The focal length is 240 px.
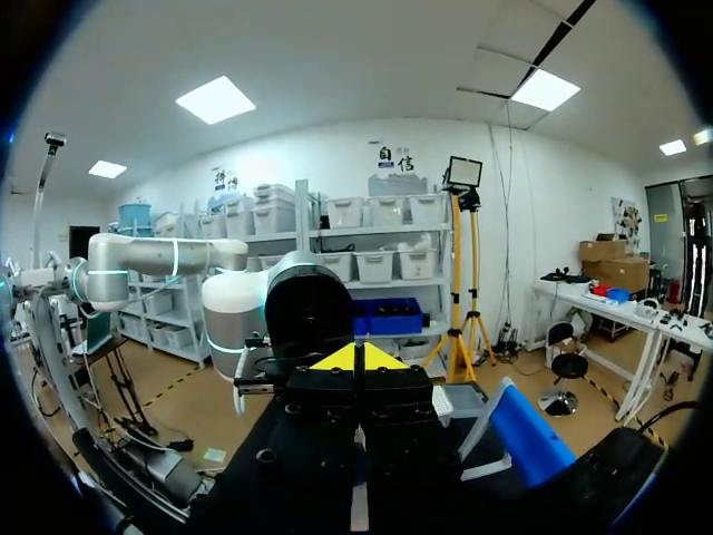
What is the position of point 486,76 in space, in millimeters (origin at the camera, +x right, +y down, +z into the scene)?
(1064, -1565, 1324)

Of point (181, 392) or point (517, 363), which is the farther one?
point (517, 363)

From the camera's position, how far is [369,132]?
7.409ft

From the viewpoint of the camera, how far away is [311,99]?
180.8cm

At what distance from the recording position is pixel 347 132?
2.275 m

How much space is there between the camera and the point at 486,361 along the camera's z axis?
79.33 inches

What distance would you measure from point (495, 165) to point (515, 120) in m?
0.694

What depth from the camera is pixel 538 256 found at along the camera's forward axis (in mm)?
2188

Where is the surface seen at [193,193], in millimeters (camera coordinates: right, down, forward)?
(-2225, -886, 2446)

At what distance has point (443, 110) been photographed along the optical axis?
79.30 inches

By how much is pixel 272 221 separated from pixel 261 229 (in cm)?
13.3

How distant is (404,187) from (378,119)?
84.8 centimetres

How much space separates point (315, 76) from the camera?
4.822 feet

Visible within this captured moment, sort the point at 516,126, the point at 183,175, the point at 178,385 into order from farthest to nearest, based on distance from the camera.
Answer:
the point at 183,175 > the point at 516,126 > the point at 178,385

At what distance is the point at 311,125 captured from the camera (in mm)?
2299

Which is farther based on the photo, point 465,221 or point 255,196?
point 465,221

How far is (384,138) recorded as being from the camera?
225.0 cm

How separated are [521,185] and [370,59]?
82.46 inches

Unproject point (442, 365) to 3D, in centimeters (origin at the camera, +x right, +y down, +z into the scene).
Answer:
(76.7, 98.5, 196.6)

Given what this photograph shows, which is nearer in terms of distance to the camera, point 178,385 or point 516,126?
point 178,385

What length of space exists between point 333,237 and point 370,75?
1.553 m

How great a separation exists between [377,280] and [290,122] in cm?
192.8

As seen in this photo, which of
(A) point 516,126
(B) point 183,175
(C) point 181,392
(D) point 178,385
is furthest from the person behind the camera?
(B) point 183,175
